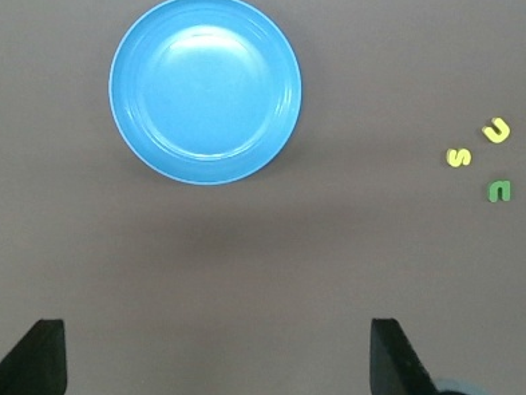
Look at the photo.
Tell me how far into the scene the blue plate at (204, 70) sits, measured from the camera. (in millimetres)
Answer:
about 551 mm
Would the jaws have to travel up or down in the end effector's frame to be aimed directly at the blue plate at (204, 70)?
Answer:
up
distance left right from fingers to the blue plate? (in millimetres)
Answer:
left 41 mm
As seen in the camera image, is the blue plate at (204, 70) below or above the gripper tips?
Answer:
above
